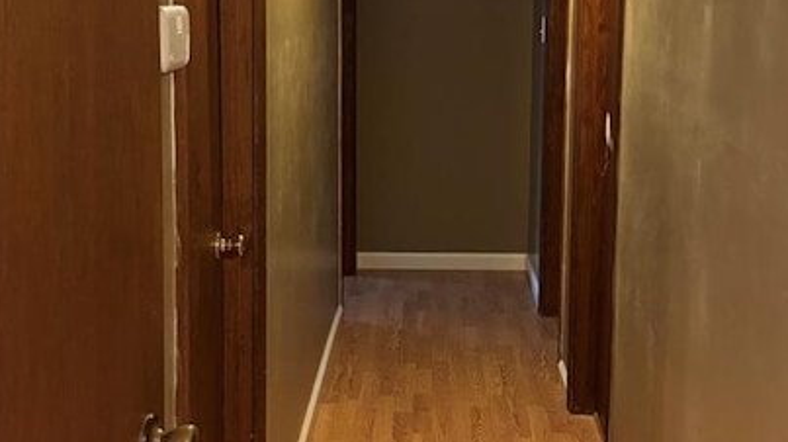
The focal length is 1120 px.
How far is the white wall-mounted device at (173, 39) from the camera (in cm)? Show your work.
Endpoints: (173, 4), (175, 74)
Actual span ≈ 10.5 cm
Apparent span = √((175 − 173)² + (74 − 4)²) = 70 px
Depth = focal length × actual span / apparent span = 1120 × 10.5 / 70 = 168.0 cm
